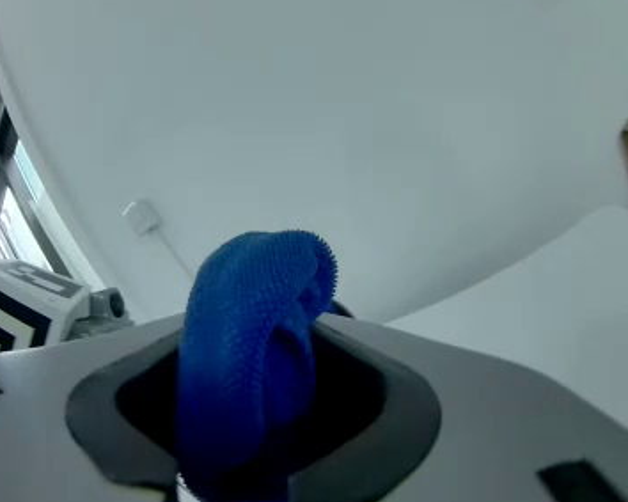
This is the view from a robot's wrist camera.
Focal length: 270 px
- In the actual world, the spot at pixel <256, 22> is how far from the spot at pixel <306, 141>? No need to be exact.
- 27 centimeters
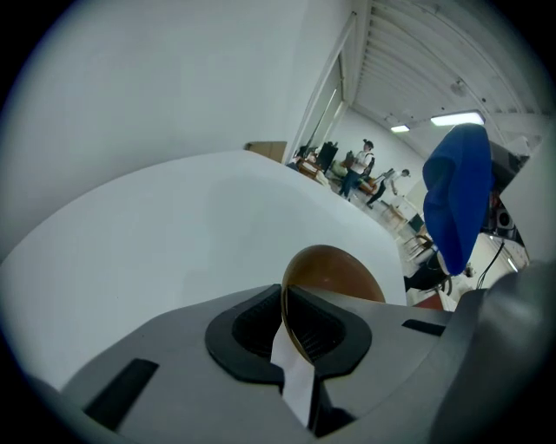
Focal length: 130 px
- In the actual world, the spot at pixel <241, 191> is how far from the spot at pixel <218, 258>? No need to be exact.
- 16 centimeters
